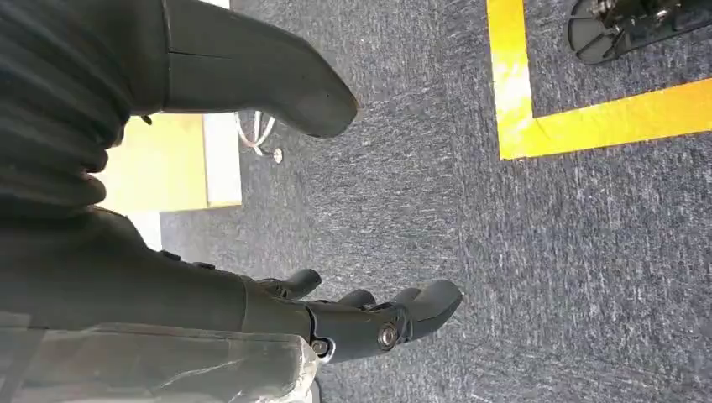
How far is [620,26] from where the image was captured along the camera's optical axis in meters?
0.43

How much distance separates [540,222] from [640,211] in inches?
4.86

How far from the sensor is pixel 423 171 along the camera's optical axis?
0.70 m

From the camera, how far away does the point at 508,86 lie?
22.37 inches

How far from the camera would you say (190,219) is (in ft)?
5.62

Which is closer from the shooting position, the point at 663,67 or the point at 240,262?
the point at 663,67

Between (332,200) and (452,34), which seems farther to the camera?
(332,200)

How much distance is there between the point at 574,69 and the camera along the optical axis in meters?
0.50

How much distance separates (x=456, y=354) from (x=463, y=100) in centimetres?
46.2

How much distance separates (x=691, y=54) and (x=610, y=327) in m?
0.35

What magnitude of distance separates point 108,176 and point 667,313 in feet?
4.59

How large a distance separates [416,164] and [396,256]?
200 millimetres

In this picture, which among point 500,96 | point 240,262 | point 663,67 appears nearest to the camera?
point 663,67

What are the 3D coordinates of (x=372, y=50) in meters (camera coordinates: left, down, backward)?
(-0.035, -0.333, -0.786)

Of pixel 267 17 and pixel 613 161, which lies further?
pixel 267 17

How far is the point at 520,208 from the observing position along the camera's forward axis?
56.7cm

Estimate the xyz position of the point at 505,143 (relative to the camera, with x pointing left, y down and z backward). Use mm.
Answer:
(-238, -96, -578)

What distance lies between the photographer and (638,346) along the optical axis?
0.46m

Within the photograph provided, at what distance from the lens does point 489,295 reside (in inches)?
24.20

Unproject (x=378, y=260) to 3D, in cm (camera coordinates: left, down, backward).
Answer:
(-4.9, 12.6, -81.0)

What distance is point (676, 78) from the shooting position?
0.42m

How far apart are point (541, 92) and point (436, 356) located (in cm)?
50.6

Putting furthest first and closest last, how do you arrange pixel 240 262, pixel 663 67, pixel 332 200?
1. pixel 240 262
2. pixel 332 200
3. pixel 663 67
